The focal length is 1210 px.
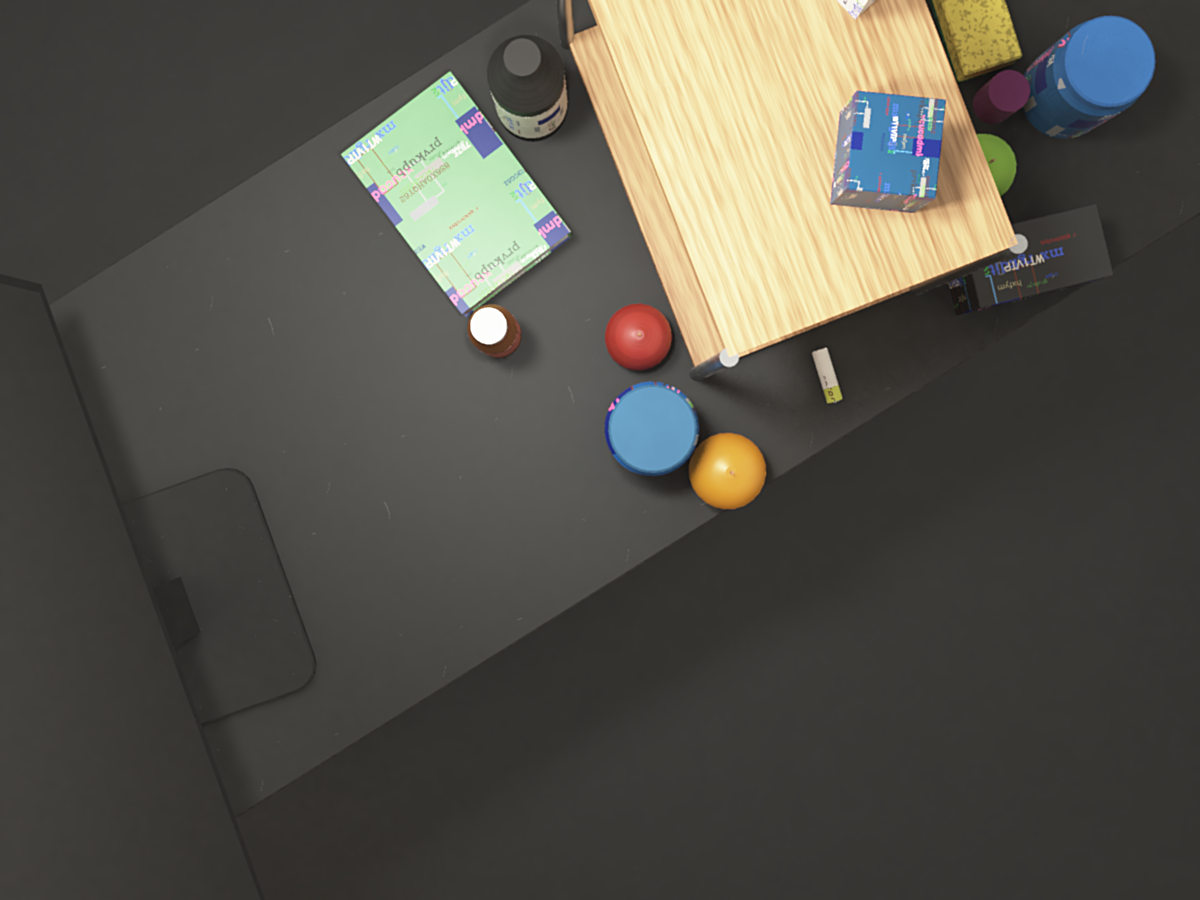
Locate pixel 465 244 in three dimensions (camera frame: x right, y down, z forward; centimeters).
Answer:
(-12.2, -18.6, 109.4)

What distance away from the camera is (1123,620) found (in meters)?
1.811

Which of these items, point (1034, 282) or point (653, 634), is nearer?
point (1034, 282)

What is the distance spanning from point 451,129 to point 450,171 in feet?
0.124

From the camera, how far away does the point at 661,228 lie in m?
1.113

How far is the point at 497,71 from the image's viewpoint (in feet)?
3.294

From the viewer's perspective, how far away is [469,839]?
5.963 ft

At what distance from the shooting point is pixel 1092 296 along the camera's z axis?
1.801 meters

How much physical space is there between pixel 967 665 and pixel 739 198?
3.873 feet

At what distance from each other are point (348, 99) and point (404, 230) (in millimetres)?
796

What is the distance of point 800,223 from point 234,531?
0.602m

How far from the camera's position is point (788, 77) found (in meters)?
0.842

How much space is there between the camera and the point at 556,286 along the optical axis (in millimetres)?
1128

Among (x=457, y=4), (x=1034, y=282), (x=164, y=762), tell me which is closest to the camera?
(x=164, y=762)

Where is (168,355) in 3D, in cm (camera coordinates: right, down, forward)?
(-40.3, -8.8, 112.9)

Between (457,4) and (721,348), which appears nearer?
(721,348)

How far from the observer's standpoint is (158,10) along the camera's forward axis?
1.791 m
